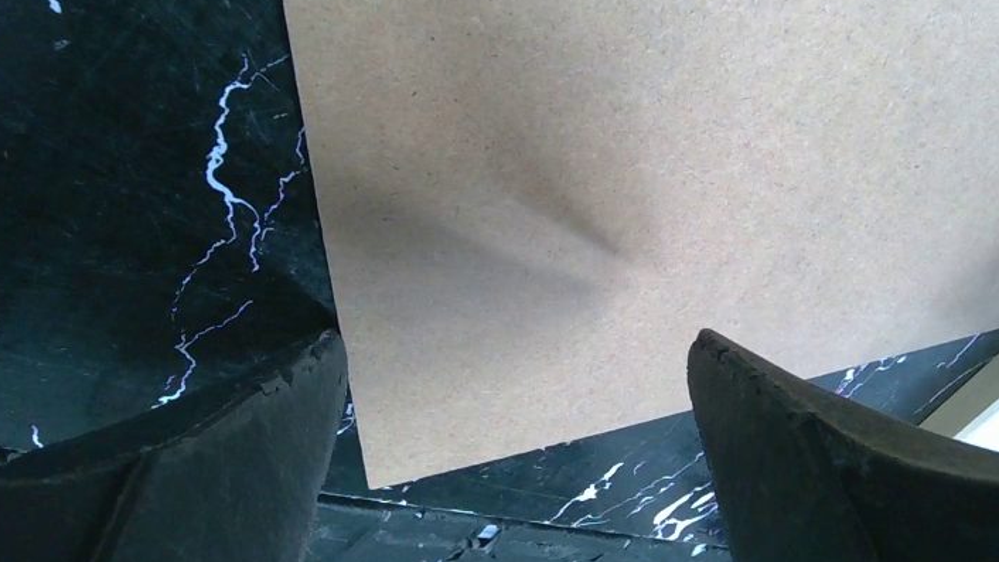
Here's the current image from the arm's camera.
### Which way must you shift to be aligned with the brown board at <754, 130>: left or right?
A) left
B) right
B

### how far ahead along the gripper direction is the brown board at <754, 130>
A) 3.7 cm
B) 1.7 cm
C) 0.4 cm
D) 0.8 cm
A

